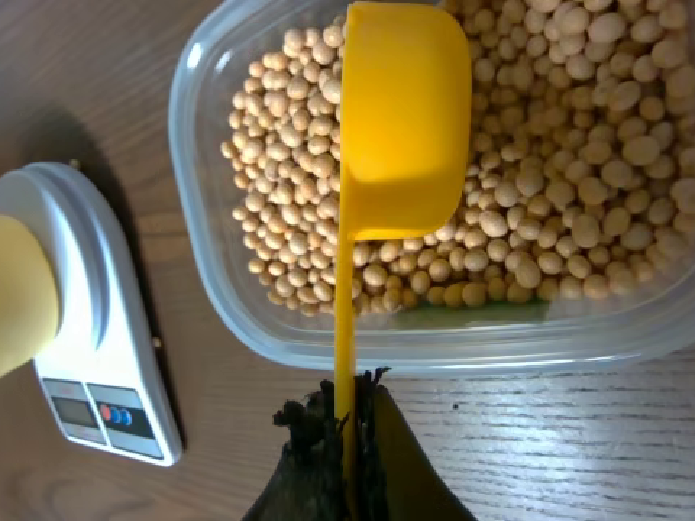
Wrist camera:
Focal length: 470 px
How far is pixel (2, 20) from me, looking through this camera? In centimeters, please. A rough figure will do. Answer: Looks like 35 centimeters.
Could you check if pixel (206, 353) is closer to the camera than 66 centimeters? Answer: yes
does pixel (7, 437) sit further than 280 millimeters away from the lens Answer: yes
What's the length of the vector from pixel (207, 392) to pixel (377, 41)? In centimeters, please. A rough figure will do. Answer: Looks like 25 centimeters.
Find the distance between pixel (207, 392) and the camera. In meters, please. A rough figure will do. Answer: It's 0.30 meters away.
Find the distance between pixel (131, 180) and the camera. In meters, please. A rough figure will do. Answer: Close to 0.30 meters.
